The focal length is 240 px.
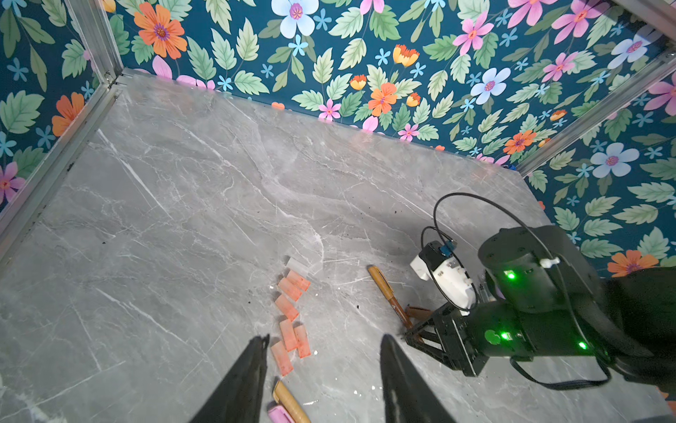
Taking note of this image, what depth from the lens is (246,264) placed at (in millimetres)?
354

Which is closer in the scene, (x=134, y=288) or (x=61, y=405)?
(x=61, y=405)

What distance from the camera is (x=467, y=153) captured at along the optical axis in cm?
76.7

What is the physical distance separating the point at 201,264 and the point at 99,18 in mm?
473

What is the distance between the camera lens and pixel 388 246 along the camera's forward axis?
0.457 metres

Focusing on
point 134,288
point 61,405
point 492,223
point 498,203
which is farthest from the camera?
point 498,203

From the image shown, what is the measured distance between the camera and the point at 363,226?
18.22 inches

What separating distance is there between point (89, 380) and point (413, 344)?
391 mm

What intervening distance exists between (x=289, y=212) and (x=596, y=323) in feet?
1.252

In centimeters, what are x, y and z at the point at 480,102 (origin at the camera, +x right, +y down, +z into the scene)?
(41.8, -28.1, 63.2)

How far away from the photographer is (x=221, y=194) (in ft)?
1.315

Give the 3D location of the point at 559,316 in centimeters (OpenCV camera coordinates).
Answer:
(22.4, 9.0, 22.4)

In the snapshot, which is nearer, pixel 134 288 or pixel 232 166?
pixel 134 288

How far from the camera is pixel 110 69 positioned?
0.481m

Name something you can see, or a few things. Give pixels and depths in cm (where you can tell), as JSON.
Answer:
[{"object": "brown pen", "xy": [387, 296], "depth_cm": 39.2}, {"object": "pink cap", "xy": [280, 415]}]

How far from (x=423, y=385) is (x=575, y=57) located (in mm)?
846

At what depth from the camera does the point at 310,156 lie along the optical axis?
0.517m

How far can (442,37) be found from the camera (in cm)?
50.8
